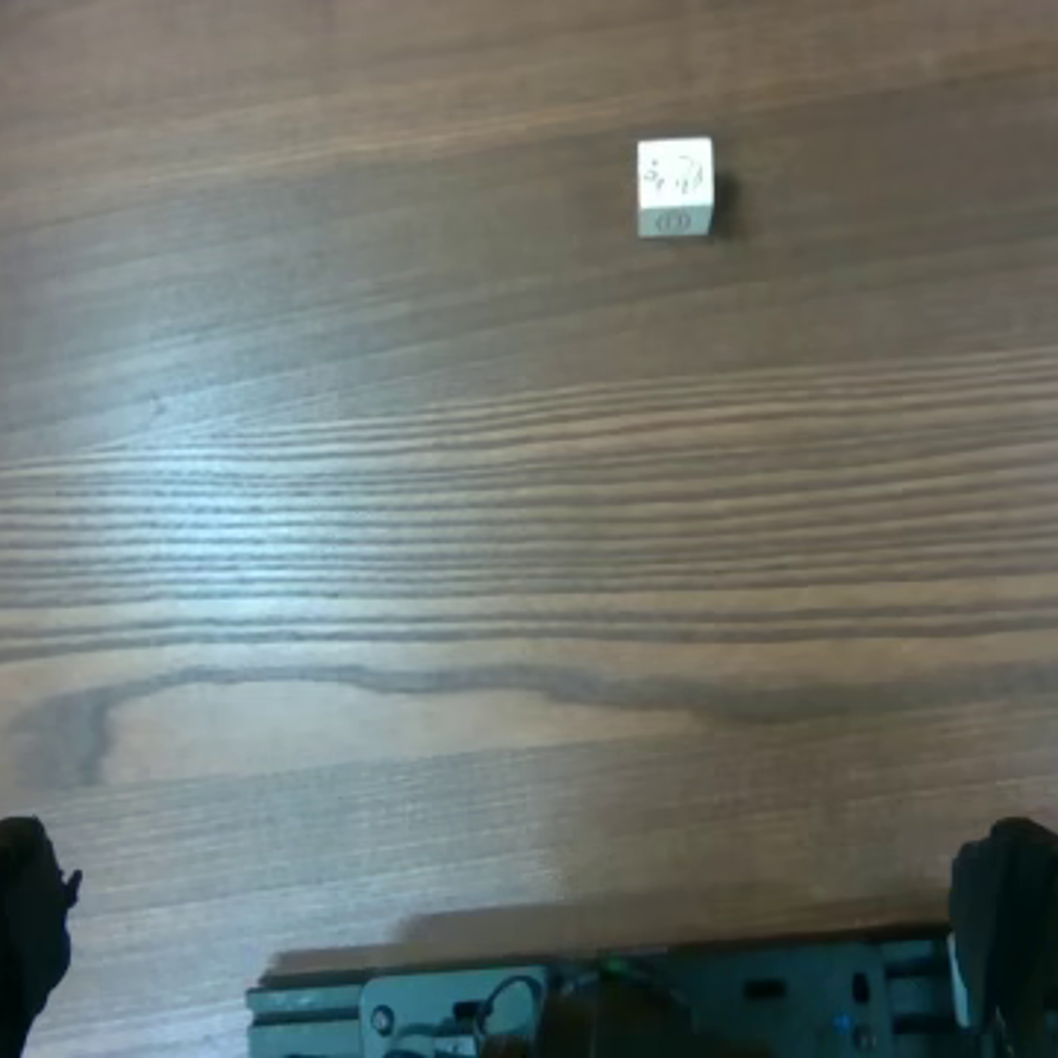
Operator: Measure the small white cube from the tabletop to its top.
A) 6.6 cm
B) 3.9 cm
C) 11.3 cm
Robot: B) 3.9 cm
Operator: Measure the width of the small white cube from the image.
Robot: 3.0 cm
